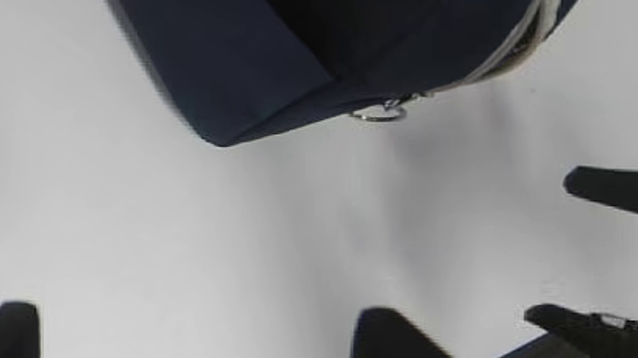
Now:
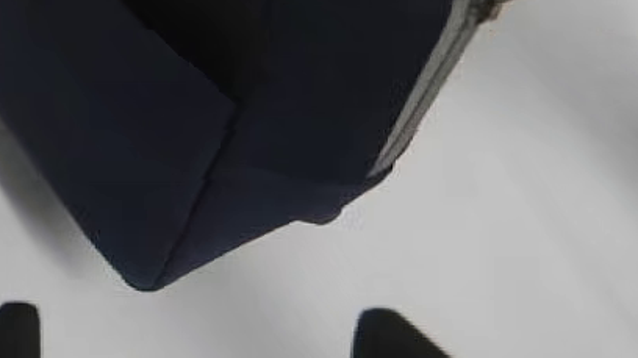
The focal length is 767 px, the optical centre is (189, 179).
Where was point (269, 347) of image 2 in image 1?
[299, 186]
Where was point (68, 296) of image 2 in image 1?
[132, 99]
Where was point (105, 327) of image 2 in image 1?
[159, 135]
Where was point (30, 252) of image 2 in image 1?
[106, 52]
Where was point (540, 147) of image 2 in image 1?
[604, 60]
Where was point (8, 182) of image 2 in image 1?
out of view
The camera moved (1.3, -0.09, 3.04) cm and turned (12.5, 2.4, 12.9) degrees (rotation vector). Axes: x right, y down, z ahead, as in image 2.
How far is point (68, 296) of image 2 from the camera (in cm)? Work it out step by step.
Same point in image 1: (132, 99)
Lens distortion: small
Corrected for the turn = (132, 99) rotated by (-12.5, -2.4, -12.9) degrees = (102, 284)
Shift in x = 102 − 68 = 34 px
Pixels from centre = 102 − 189 = -87 px
Depth = (focal length × move right − pixels from centre × move ahead) / shift = (767 × 1.3 − (-87) × 3.04) / 34 = (997.1 − (-264.48)) / 34 = 1261.58 / 34 = 37.1 cm
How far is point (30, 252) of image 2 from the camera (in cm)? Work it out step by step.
Same point in image 1: (106, 52)
Lens distortion: small
Corrected for the turn = (106, 52) rotated by (-12.5, -2.4, -12.9) degrees = (67, 244)
Shift in x = 67 − 30 = 37 px
Pixels from centre = 67 − 189 = -122 px
Depth = (focal length × move right − pixels from centre × move ahead) / shift = (767 × 1.3 − (-122) × 3.04) / 37 = (997.1 − (-370.88)) / 37 = 1367.98 / 37 = 37.0 cm
